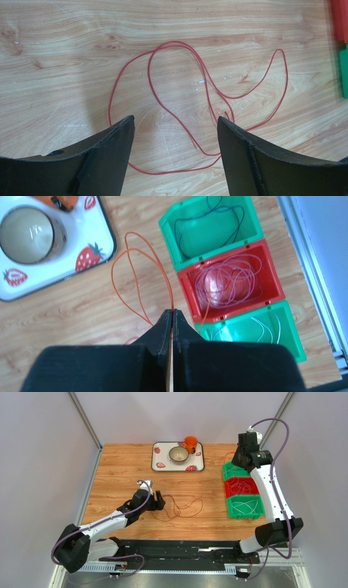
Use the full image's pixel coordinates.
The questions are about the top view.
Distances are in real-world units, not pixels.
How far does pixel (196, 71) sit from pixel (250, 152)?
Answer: 17.0 centimeters.
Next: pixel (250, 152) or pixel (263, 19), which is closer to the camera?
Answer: Pixel (250, 152).
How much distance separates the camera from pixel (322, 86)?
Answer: 34.4 centimeters.
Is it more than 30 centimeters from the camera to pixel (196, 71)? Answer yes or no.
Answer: No.
